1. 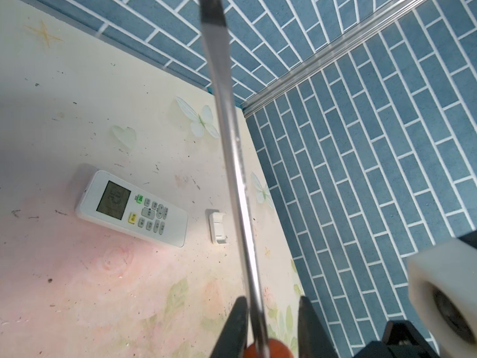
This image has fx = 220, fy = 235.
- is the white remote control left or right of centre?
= left
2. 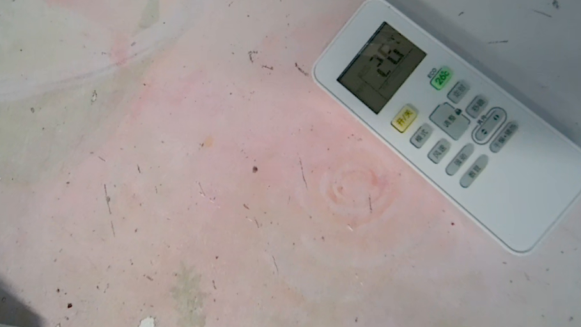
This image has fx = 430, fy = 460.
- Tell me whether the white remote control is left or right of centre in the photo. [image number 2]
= right
